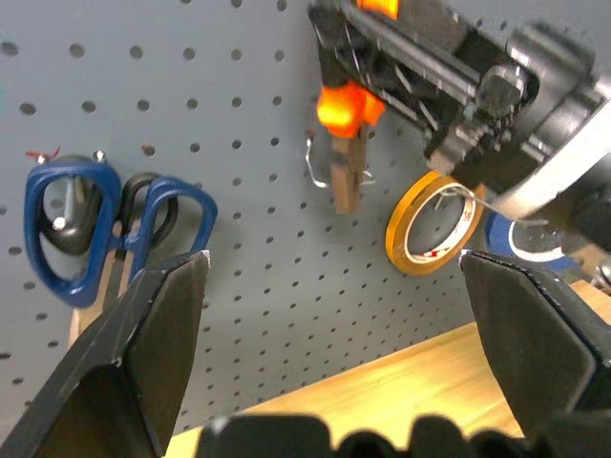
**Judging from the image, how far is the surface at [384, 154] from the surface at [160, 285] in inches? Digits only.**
8.9

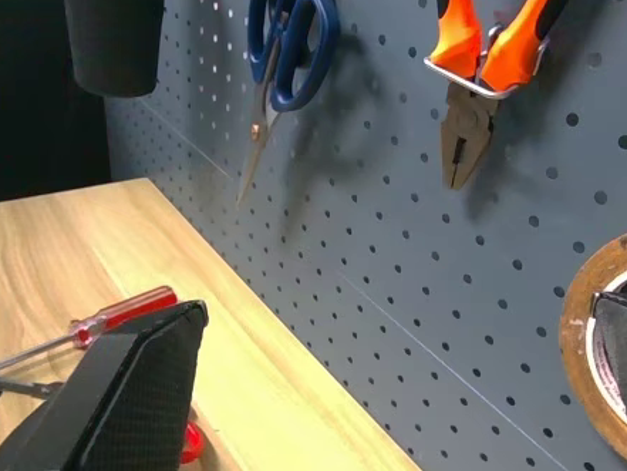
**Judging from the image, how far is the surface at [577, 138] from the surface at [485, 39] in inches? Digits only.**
2.4

